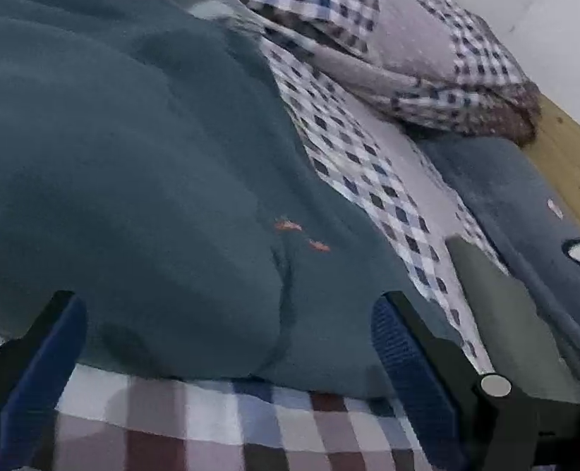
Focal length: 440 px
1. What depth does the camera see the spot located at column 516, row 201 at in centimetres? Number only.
92.1
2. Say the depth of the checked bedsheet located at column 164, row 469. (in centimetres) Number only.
14.0
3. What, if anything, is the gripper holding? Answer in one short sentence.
The gripper isn't holding anything.
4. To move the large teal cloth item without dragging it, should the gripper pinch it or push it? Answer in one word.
Pinch
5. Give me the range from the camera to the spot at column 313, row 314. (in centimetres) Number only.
24.3
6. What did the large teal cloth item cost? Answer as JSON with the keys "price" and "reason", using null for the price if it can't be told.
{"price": null, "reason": "The photo does not show what the item cost."}
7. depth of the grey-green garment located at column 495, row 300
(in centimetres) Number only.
55.5
